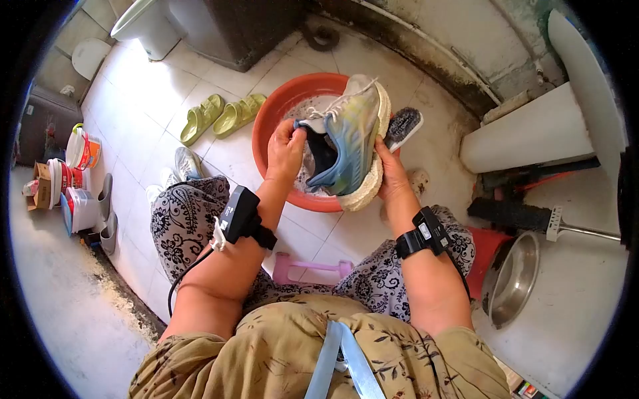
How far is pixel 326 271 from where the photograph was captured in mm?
669

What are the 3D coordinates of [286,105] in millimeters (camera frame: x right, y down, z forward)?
(-124, -316, 635)

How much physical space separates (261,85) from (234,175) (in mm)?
400

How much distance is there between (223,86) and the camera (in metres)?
0.713

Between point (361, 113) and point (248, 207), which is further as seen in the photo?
point (361, 113)

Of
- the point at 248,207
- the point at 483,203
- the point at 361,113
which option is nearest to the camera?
the point at 248,207

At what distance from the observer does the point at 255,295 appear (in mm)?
318

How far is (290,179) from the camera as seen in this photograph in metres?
0.309

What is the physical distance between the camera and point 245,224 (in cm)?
24.8

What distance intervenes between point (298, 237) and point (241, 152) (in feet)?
1.304

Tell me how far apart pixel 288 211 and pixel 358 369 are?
0.603 meters

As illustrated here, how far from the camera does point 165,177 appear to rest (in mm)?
664

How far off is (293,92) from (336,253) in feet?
1.967

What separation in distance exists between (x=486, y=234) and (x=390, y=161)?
90.3cm

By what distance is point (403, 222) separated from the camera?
12.61 inches

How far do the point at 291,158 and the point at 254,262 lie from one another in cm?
16.6

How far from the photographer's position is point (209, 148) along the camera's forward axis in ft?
2.427

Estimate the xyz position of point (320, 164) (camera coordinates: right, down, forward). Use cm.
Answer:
(-0.4, -6.4, 38.0)

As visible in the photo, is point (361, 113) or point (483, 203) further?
point (483, 203)

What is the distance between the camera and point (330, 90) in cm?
66.0

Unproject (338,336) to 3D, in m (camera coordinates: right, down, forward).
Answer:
(0.018, 0.157, 0.195)

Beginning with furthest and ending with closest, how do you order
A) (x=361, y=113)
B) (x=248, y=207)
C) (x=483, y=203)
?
(x=483, y=203), (x=361, y=113), (x=248, y=207)
